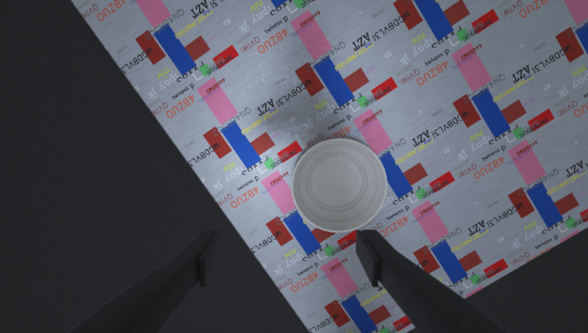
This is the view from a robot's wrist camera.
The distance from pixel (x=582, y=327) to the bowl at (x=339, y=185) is 173.8 centimeters.
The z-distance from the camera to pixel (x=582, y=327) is 153.7 centimeters.
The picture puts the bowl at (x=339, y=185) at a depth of 48.9 centimeters.
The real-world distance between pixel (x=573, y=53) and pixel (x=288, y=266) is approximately 48.4 centimeters.
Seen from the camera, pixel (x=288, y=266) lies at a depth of 51.3 centimeters.
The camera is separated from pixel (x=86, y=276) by 154.1 centimeters.
